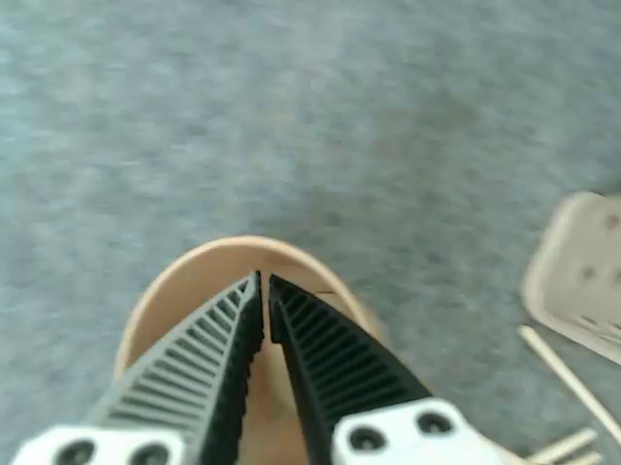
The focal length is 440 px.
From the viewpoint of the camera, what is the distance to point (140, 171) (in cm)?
18.4

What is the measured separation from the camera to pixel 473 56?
0.204 m

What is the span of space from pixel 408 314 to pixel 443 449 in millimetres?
134

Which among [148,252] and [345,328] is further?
[148,252]

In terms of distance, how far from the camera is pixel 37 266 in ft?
0.587

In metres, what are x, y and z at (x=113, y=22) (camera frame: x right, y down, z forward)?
(-0.082, -0.089, 0.183)

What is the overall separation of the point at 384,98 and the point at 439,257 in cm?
7.7

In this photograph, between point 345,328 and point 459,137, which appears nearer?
point 345,328

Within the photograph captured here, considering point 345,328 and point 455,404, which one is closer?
point 345,328

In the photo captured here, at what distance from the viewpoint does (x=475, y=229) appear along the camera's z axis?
8.09 inches

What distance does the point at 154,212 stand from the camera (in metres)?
0.185

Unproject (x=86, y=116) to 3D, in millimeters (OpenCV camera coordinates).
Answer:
(-92, -49, 181)

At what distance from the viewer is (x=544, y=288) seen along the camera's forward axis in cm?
21.1

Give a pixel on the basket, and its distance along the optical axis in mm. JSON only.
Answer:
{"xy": [577, 263], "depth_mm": 204}

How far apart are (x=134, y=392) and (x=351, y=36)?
171 mm

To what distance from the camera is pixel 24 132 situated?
0.178 metres

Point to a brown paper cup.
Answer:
(179, 295)

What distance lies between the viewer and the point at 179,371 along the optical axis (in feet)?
0.293

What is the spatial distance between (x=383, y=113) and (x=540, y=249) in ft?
0.327
